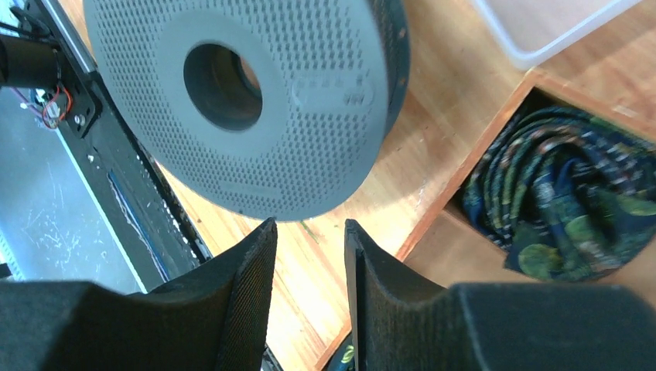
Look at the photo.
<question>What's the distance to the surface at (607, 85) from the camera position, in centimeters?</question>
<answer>18.9 cm or so.</answer>
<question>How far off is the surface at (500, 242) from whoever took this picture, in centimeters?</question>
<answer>Maybe 18.7 cm.</answer>
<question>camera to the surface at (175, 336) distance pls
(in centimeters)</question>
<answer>Approximately 5.2 cm.</answer>
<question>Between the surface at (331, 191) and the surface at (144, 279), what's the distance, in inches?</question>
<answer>Close to 14.2 in.</answer>
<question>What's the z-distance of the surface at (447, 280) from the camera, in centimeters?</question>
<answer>About 24.9 cm from the camera.</answer>
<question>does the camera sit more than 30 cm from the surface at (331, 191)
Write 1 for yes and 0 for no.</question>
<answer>0</answer>
